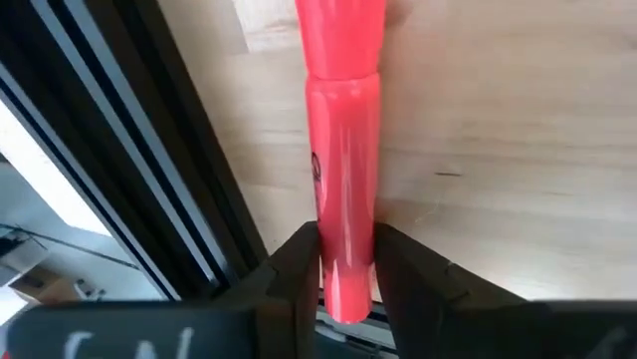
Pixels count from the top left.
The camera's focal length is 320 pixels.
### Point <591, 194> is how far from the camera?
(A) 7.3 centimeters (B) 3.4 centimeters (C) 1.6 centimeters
A

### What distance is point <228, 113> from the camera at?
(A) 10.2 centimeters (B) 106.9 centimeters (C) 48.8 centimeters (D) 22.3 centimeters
A

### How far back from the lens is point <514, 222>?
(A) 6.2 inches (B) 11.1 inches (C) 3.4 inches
C

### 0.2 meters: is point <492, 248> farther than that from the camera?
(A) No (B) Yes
A

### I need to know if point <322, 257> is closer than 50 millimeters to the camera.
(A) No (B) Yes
A

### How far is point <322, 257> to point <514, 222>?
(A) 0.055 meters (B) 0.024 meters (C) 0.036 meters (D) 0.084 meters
A

